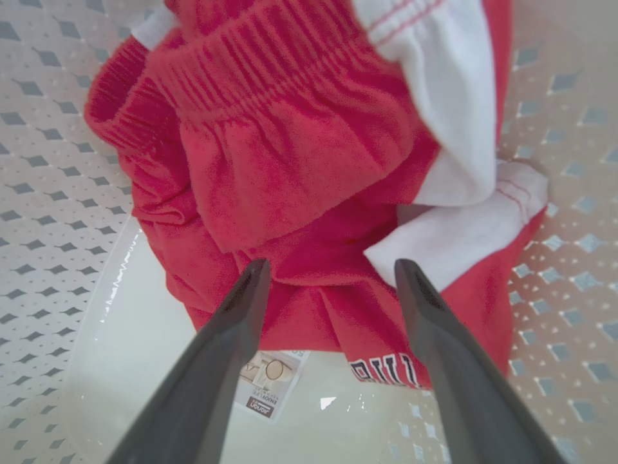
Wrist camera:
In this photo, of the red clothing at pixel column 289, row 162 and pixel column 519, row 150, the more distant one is pixel column 519, row 150.
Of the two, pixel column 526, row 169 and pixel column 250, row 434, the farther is pixel column 250, row 434.
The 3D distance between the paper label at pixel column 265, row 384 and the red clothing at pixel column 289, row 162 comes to 5.9 inches.
